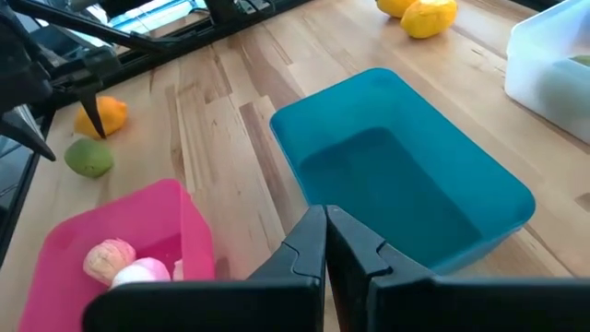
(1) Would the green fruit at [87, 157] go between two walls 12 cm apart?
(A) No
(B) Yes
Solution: (B)
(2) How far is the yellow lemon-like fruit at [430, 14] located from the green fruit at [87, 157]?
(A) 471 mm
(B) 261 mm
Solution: (A)
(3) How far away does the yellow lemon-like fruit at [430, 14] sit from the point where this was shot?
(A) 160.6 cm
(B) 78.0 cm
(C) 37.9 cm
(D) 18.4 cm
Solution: (C)
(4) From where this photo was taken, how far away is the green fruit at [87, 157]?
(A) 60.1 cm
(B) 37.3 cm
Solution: (B)
